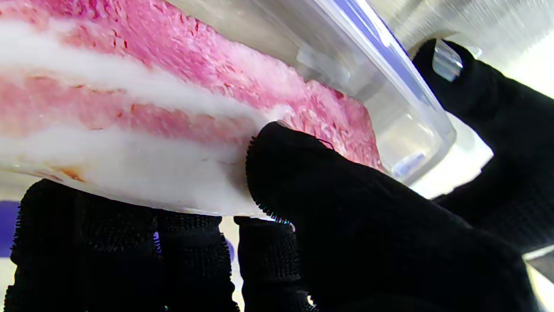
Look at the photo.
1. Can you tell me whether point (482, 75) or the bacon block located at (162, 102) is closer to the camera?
the bacon block located at (162, 102)
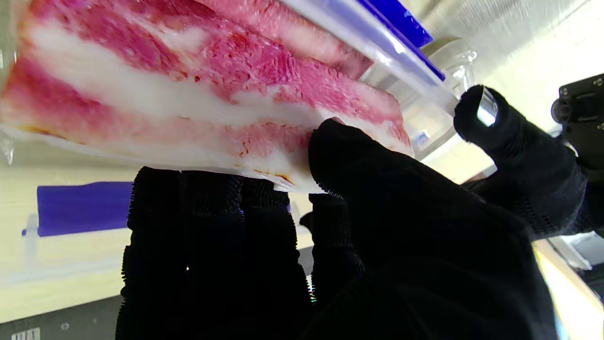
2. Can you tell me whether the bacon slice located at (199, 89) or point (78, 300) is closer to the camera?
the bacon slice located at (199, 89)
